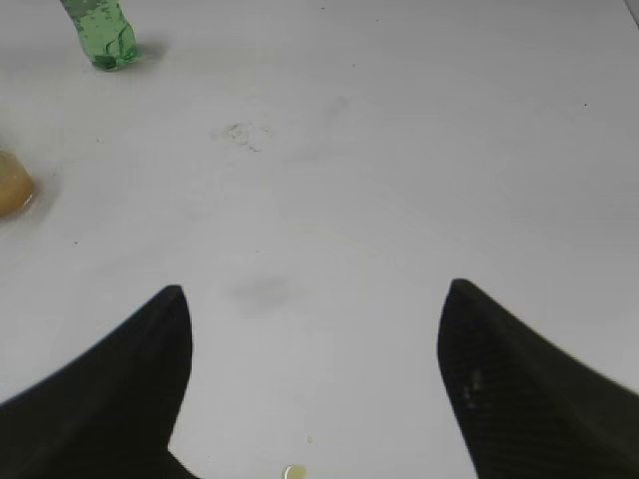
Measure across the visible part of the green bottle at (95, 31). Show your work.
True size ≈ 5.5 cm
Edge pixels: (80, 39), (125, 18)
Size in pixels = √((125 − 80)² + (39 − 18)²) = 50 px
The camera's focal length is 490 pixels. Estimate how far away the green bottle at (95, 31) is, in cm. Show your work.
Depth = focal length × true size / size in pixels = 490 × 5.5 / 50 = 53.9 cm
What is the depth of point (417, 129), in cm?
47.7
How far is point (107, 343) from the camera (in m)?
0.088
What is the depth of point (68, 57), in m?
0.595
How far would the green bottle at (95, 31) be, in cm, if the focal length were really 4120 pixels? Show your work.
Depth = focal length × true size / size in pixels = 4120 × 5.5 / 50 = 453.2 cm
